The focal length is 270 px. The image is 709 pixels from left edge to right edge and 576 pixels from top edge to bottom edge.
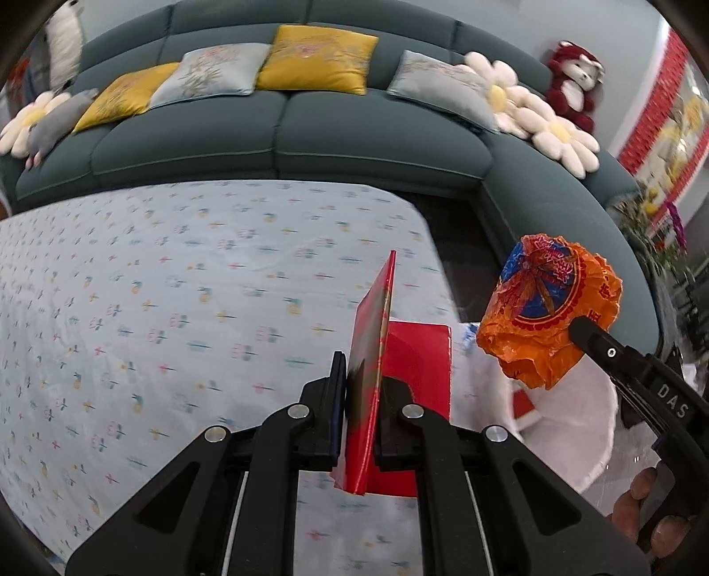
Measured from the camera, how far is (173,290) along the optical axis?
251 mm

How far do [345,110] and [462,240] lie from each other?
0.692 m

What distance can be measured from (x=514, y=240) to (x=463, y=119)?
0.526 metres

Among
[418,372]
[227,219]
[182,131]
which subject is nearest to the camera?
[418,372]

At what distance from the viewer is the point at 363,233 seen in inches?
13.58

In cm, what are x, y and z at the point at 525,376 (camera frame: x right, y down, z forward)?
(10.7, 5.6, 14.1)

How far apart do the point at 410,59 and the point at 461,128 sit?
42.8cm

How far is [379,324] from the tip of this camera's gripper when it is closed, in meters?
0.043

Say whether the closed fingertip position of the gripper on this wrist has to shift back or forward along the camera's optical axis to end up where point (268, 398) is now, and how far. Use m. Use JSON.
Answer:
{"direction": "forward", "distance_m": 0.082}

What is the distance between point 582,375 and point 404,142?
2.430 ft

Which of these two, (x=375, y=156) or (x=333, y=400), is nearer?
(x=333, y=400)

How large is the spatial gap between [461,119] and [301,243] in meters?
0.894

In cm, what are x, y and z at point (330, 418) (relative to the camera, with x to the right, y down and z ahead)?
(-0.8, 4.0, 7.6)

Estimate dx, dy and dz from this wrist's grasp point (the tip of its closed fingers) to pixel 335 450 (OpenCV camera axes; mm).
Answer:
(-5, 10, -65)

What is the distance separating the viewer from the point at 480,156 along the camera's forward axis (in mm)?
774

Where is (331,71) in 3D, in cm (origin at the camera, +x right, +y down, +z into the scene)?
(-8.4, -76.2, 73.4)

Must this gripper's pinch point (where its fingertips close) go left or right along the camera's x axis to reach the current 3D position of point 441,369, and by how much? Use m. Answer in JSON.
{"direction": "right", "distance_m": 0.040}

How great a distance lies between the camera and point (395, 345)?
12.7cm

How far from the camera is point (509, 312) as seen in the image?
15.1 centimetres

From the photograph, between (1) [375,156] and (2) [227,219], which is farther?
(1) [375,156]

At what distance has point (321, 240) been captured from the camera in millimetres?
325

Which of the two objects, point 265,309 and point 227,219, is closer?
point 265,309

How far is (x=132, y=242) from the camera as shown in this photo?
275mm

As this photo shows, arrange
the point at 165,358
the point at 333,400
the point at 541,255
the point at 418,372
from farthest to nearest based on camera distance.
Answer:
the point at 165,358, the point at 541,255, the point at 418,372, the point at 333,400

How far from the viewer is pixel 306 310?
267mm

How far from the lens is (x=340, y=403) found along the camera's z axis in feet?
0.280

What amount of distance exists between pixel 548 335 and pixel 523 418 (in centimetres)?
33.4
